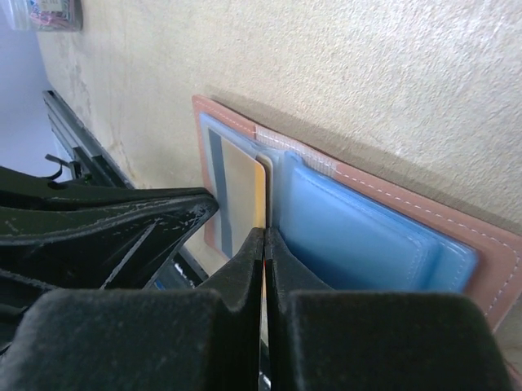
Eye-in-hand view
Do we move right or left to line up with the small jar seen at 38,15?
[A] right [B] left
[B] left
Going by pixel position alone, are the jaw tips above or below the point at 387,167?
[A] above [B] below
[B] below
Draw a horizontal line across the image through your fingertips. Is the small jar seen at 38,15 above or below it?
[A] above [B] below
[A] above
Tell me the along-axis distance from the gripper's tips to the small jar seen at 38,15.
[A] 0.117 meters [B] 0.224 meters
[B] 0.224 meters
